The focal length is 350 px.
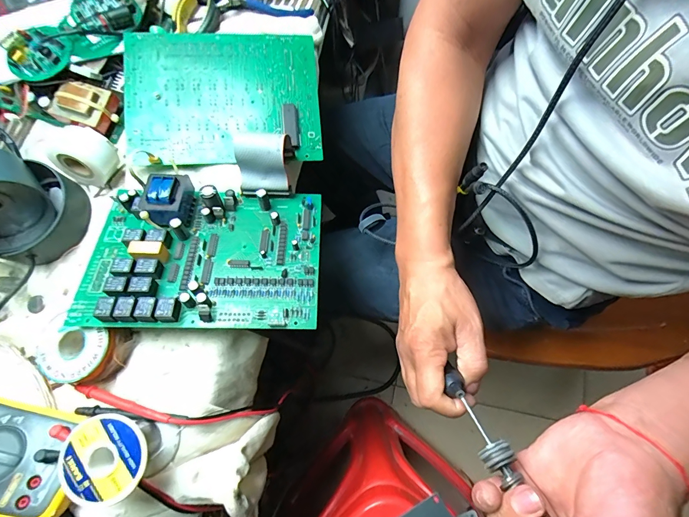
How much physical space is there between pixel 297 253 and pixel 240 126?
0.564 ft

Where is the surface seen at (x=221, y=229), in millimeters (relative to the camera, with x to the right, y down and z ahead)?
(-131, -30, 373)

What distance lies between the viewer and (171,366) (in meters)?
0.343

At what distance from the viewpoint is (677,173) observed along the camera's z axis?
0.207 meters

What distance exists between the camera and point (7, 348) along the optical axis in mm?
346

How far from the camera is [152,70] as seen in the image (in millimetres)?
397

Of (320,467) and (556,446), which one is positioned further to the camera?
(320,467)

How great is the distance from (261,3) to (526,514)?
2.007ft

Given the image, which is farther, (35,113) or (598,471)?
(35,113)

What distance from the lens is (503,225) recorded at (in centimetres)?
38.5

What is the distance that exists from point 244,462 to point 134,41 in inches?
18.42

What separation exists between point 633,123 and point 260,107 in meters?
0.353

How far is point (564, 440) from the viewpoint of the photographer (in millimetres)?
231

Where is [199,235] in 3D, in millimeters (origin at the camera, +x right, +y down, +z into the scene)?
(-152, -24, 368)

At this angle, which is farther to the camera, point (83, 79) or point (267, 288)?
point (83, 79)

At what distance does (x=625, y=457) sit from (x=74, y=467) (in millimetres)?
381

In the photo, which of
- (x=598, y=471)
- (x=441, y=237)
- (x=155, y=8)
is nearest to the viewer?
(x=598, y=471)

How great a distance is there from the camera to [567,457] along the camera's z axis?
225 mm

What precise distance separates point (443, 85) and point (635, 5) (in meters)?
0.144

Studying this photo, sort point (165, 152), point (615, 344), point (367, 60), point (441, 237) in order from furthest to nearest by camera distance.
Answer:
point (367, 60) > point (615, 344) > point (165, 152) > point (441, 237)

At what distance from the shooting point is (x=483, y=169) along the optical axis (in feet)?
1.065

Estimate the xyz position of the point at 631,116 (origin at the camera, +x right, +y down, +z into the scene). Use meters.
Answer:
(0.178, -0.088, 0.217)

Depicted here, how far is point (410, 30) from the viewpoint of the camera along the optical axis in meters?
0.330
